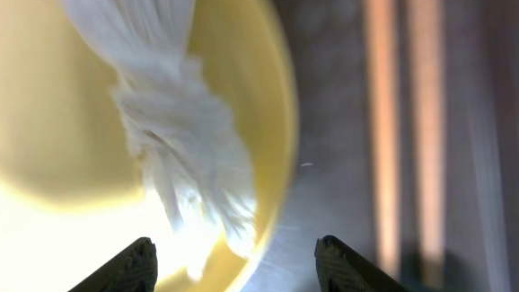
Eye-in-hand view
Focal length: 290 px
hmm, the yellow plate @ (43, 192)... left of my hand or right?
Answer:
Pretty sure it's left.
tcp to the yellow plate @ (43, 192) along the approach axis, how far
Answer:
That'd be 0.021 meters.
